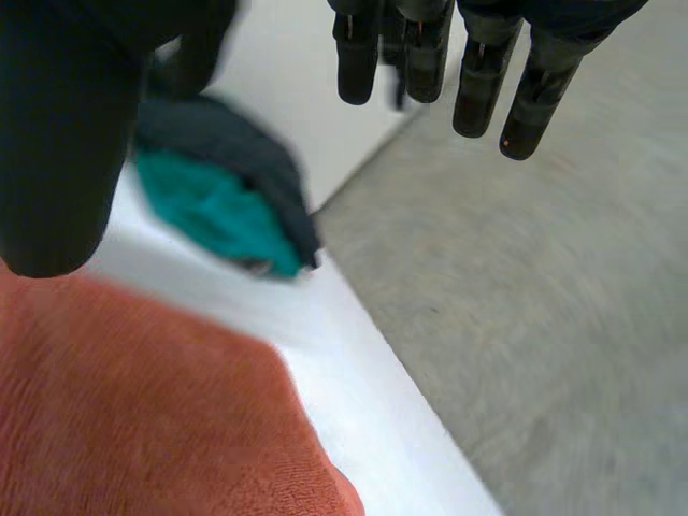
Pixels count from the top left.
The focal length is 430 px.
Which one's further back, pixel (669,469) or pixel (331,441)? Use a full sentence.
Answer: Of pixel (669,469) and pixel (331,441), the one with the larger depth is pixel (669,469).
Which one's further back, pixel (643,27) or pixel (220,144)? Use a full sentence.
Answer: Of pixel (643,27) and pixel (220,144), the one with the larger depth is pixel (643,27).
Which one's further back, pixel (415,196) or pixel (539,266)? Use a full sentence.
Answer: Of pixel (415,196) and pixel (539,266), the one with the larger depth is pixel (415,196).
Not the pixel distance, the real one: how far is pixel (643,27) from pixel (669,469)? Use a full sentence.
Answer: The direct distance between pixel (643,27) and pixel (669,469) works out to 25.7in.
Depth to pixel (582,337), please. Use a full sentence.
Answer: In camera coordinates, pixel (582,337) has a depth of 22.9in.
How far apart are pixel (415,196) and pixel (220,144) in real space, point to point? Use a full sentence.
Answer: As the crow flies, pixel (415,196) to pixel (220,144) is 16.9in.
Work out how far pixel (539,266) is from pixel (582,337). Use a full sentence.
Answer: Between pixel (539,266) and pixel (582,337), the distance is 4.7in.
